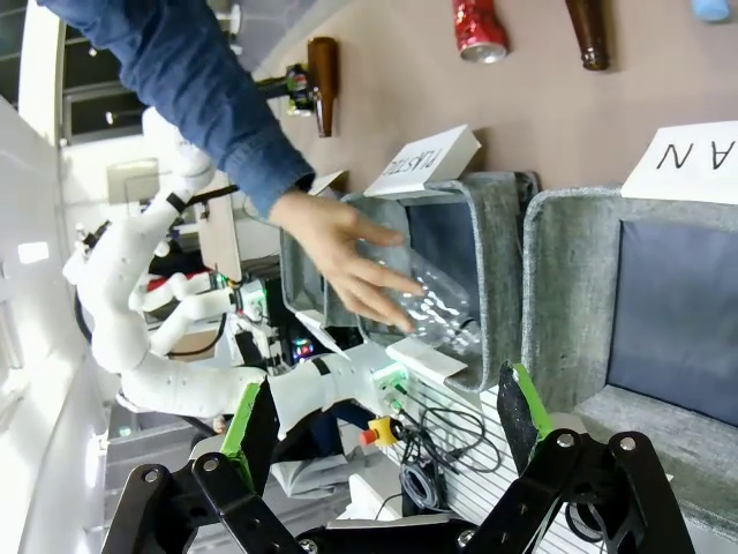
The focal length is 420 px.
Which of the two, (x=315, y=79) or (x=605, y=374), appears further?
(x=315, y=79)

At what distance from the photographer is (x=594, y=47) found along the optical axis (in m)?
0.269

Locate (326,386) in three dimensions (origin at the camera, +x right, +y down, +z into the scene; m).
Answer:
(-0.073, 0.217, 0.917)

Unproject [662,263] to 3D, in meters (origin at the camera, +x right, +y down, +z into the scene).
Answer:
(0.236, -0.019, 0.269)

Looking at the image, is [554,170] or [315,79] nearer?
[554,170]

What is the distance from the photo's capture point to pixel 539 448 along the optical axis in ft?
0.303

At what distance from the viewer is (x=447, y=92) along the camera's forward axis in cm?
49.4

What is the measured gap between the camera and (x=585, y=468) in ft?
0.289

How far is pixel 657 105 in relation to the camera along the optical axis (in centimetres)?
24.3

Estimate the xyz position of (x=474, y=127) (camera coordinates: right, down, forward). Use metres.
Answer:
(0.137, -0.192, 0.465)

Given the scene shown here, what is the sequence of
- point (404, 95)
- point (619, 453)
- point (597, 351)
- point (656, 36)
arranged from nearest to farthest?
1. point (619, 453)
2. point (656, 36)
3. point (597, 351)
4. point (404, 95)

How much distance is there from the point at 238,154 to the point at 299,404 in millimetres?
619

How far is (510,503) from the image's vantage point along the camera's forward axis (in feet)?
0.244

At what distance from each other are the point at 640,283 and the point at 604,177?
9.7 centimetres

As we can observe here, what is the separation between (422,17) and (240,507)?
58.8 cm

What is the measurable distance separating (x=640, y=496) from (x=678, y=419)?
27.5 centimetres

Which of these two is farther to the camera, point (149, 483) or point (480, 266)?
point (480, 266)

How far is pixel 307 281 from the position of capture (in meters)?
0.890

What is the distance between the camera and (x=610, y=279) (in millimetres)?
307

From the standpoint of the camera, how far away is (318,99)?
719 millimetres

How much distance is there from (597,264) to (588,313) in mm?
41

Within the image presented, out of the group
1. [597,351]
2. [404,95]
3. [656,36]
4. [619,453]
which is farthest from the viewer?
[404,95]

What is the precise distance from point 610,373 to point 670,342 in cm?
7.1
